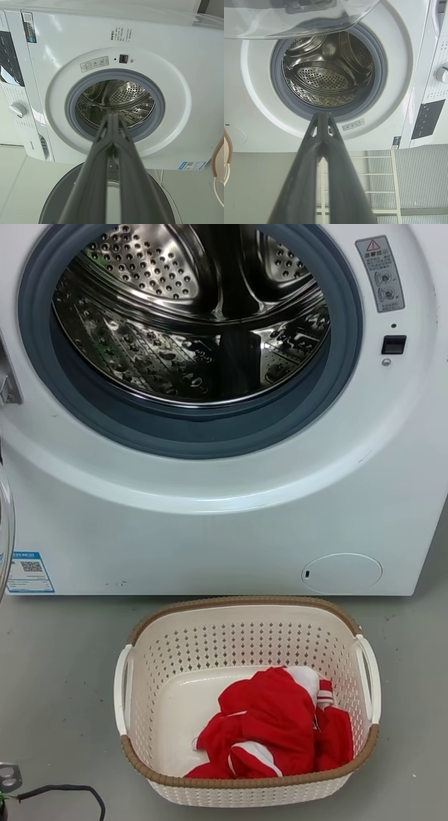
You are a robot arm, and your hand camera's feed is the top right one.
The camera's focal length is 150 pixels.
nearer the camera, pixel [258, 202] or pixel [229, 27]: pixel [229, 27]
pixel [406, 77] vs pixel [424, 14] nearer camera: pixel [424, 14]
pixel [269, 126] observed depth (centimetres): 54.1
